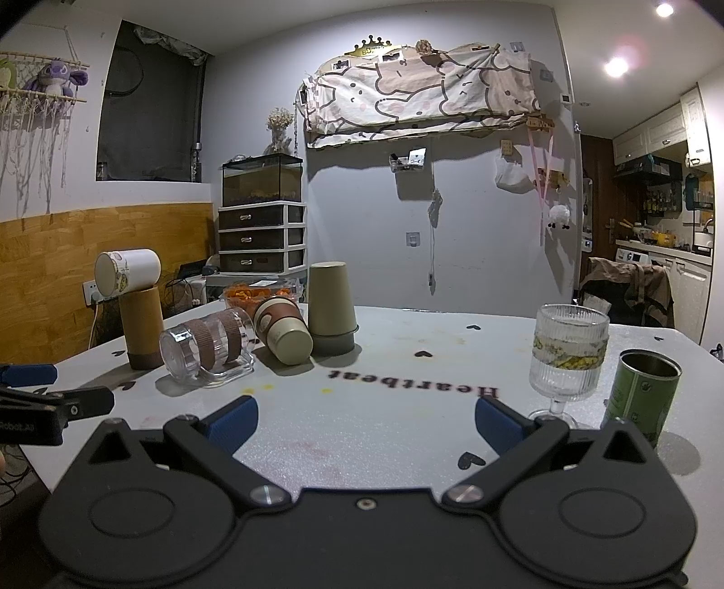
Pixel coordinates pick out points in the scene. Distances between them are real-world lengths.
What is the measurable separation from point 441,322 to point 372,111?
3.171 ft

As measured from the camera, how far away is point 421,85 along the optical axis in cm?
108.0

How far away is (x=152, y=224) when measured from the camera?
1.167m

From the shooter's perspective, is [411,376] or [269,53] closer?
[411,376]

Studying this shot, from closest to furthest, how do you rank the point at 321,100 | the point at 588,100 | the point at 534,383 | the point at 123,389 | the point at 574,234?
the point at 534,383 → the point at 123,389 → the point at 574,234 → the point at 321,100 → the point at 588,100

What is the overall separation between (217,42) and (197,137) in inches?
21.54

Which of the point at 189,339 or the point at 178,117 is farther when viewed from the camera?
the point at 178,117

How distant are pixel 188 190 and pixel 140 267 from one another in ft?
4.008

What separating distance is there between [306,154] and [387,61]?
0.538 m

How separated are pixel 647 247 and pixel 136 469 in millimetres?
2987

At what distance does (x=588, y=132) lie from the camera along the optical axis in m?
2.438

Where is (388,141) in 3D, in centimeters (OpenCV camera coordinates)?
(7.3, -67.8, 119.6)

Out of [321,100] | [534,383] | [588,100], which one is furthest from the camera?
[588,100]

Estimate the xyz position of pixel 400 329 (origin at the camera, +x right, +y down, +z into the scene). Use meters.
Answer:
(0.056, 0.027, 0.612)

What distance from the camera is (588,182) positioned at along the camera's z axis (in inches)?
103.80

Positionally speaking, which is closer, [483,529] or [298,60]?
[483,529]

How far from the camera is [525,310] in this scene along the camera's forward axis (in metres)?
1.207

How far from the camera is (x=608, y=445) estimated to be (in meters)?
0.064

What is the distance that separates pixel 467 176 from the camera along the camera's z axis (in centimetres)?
115.5

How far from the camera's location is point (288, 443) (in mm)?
290

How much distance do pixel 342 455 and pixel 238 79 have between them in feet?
5.877

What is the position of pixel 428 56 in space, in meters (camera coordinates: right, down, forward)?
(0.235, -1.027, 1.038)

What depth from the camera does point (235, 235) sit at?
1.264 metres
